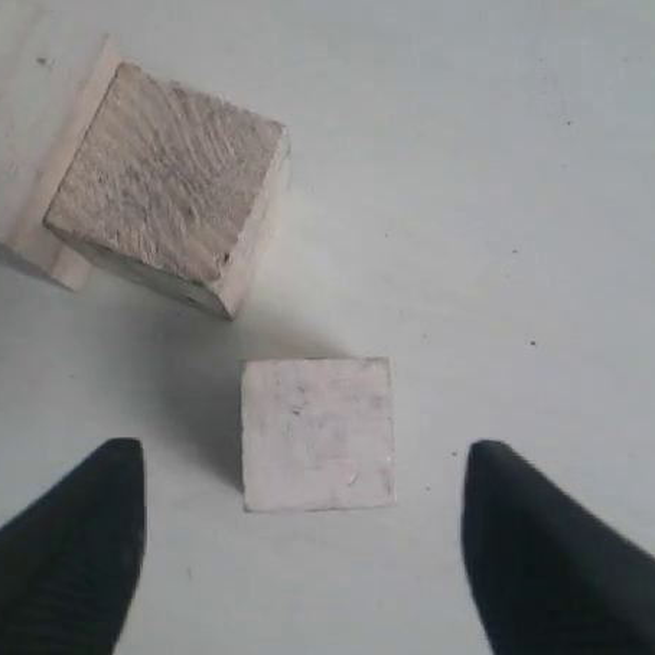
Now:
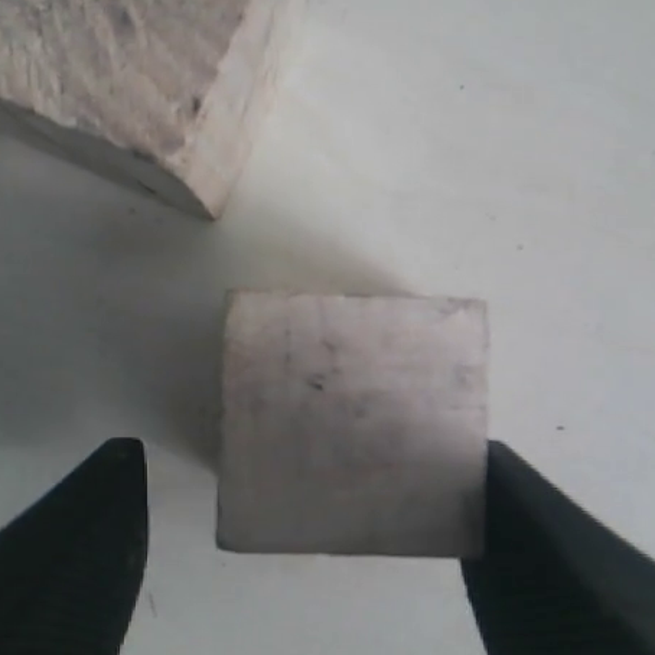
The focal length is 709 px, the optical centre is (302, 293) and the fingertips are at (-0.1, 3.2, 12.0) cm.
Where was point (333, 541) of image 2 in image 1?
[312, 501]
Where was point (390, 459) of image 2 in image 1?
[340, 451]
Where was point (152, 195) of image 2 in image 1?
[194, 306]
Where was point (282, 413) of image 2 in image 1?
[276, 429]
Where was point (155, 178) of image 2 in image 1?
[201, 296]
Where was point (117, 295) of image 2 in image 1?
[170, 369]
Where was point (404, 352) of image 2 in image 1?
[343, 390]
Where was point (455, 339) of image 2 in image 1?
[371, 381]
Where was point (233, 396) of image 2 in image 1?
[248, 421]
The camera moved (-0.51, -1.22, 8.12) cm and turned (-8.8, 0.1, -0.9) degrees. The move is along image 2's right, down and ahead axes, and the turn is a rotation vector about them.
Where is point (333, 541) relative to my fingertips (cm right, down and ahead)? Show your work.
Same point in image 1: (312, 501)
Lens distortion: small
Without the rotation = (312, 501) rotated by (8.8, -0.1, 0.9) degrees = (308, 387)
Shift in y = 387 - 541 = -154 px
Pixels from centre = 387 - 293 = 94 px
Depth = (focal length * move down - pixels from centre * move ahead) / shift = (709 * (-1.22) - 94 * 8.12) / (-154) = (-864.98 - 763.28) / (-154) = -1628.26 / (-154) = 10.6 cm
Right of the camera = (x - centre x) * depth / focal length = (333 - 302) * 10.6 / 709 = 0.5 cm
Down from the camera = (y - centre y) * depth / focal length = (541 - 293) * 10.6 / 709 = 3.7 cm
Offset = (right, down, depth) - fingertips = (0.5, 3.7, 10.6) - (-0.1, 3.2, 12.0) = (0.6, 0.5, -1.4) cm
Between the fingers? yes
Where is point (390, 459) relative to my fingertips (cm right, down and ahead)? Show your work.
Same point in image 1: (340, 451)
Lens distortion: small
Without the rotation = (340, 451) rotated by (8.8, -0.1, 0.9) degrees = (336, 340)
Shift in y = 340 - 459 = -119 px
Pixels from centre = 340 - 293 = 47 px
Depth = (focal length * move down - pixels from centre * move ahead) / shift = (709 * (-1.22) - 47 * 8.12) / (-119) = (-864.98 - 381.64) / (-119) = -1246.62 / (-119) = 10.5 cm
Right of the camera = (x - centre x) * depth / focal length = (390 - 302) * 10.5 / 709 = 1.3 cm
Down from the camera = (y - centre y) * depth / focal length = (459 - 293) * 10.5 / 709 = 2.5 cm
Offset = (right, down, depth) - fingertips = (1.3, 2.5, 10.5) - (-0.1, 3.2, 12.0) = (1.4, -0.7, -1.5) cm
Between the fingers? maybe
